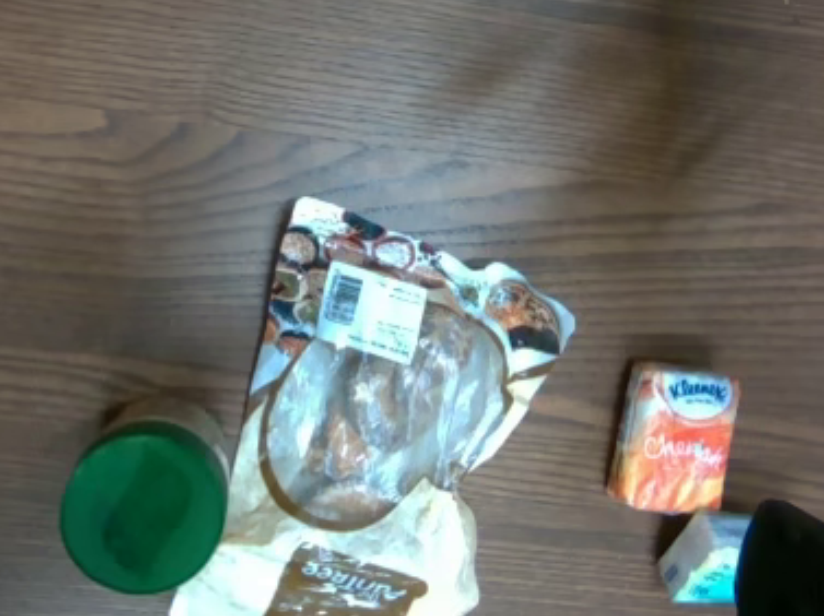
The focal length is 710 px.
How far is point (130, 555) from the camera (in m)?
0.28
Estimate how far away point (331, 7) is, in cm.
36.6
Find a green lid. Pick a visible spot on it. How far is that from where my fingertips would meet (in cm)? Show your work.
Where the fingertips would meet: pixel (306, 545), depth ≈ 9.5 cm
Green lid: pixel (147, 486), depth ≈ 28.1 cm
Forward = object depth - fingertip depth = 28.1 - 9.5 = 18.6 cm
Right of the fingertips ≈ -6.5 cm
Down from the fingertips ≈ 4.2 cm
Distance = sqrt(forward^2 + right^2 + down^2) = sqrt(18.6^2 + (-6.5)^2 + 4.2^2) = 20.1 cm
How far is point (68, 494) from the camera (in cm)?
27.8
